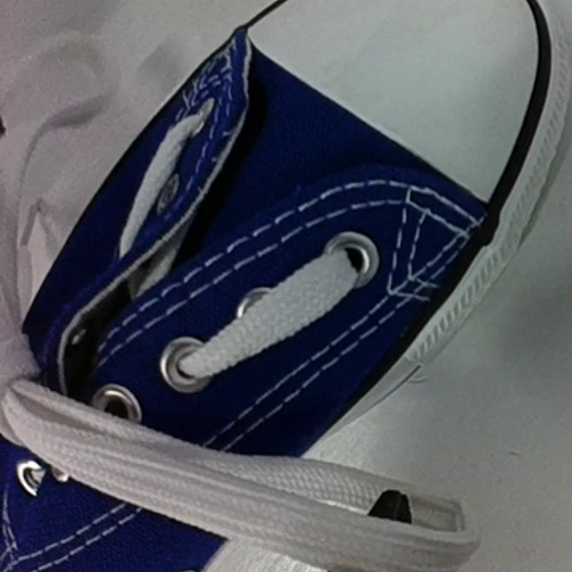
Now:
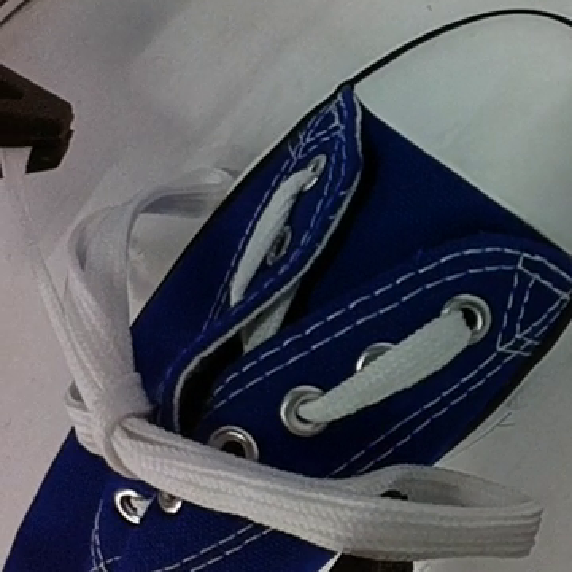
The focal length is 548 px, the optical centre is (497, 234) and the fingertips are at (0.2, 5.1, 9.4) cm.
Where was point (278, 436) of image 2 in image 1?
[160, 393]
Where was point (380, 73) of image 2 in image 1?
[275, 14]
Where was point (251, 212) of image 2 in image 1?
[146, 161]
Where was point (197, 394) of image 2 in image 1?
[83, 352]
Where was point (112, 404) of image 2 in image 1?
[2, 365]
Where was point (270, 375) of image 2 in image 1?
[149, 328]
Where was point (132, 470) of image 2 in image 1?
[20, 437]
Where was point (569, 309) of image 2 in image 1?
[469, 248]
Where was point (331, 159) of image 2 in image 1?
[218, 102]
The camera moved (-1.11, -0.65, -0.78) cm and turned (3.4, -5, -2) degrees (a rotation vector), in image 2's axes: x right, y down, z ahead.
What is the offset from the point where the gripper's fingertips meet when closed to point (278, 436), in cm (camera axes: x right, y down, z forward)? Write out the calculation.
Same point in image 1: (160, 393)
Lens distortion: too large to triangulate
Estimated depth: about 8.7 cm
Right of the camera: about -3.8 cm
Down from the camera: about 3.5 cm
From the fingertips = (right, down, depth) - fingertips = (-3.8, 3.5, 8.7) - (0.2, 5.1, 9.4) = (-4.0, -1.6, -0.7) cm
Between the fingers? maybe
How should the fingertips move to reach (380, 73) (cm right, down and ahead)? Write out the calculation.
Same point in image 1: (275, 14)
Lens distortion: too large to triangulate
Estimated depth: about 12.4 cm
Right of the camera: about -2.8 cm
Down from the camera: about -3.8 cm
From the fingertips = (right, down, depth) - fingertips = (-2.8, -3.8, 12.4) - (0.2, 5.1, 9.4) = (-3.0, -8.9, 3.0) cm
Between the fingers? no
